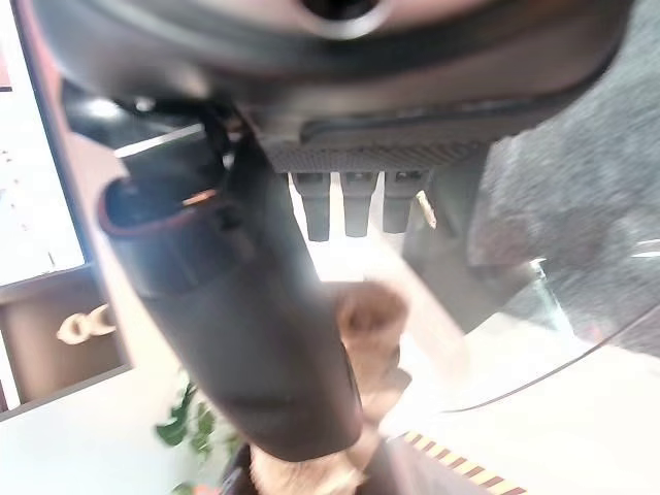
- Find the distance between the point at 322,76 and the camera. Tell me briefly.
- Approximately 4.8 cm.
- Distance of the point at 409,187 from the lens? Answer in a sentence.
- I'd estimate 11.8 cm.
- Need depth of the point at 250,397 from the camera. Tell me briefly.
- About 7.7 cm from the camera.
- Check: the point at 363,198 nearer than 20 cm to camera?
- yes
- The point at 194,380 further away than the point at 517,137?
- no
- What depth would a depth sensor at the camera report for the point at 210,298? Answer in a sentence.
- It's roughly 6.2 cm from the lens.
- Could you work out the distance between the point at 517,137 and the point at 363,198? Answer in a sentence.
- That's roughly 57.7 cm.
- The point at 250,397 to the point at 409,187, how far? Answer in a sentence.
- My estimate is 8.9 cm.
